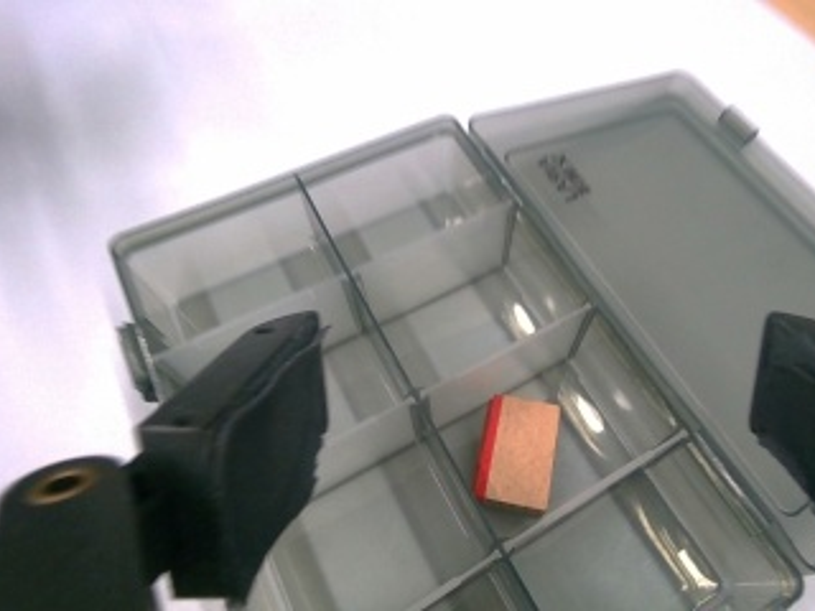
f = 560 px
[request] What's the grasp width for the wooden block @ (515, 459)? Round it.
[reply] 2 centimetres.
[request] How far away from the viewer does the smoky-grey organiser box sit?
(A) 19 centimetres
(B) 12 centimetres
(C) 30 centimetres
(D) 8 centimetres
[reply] (A) 19 centimetres
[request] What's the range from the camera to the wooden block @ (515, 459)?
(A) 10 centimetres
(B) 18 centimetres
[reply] (B) 18 centimetres
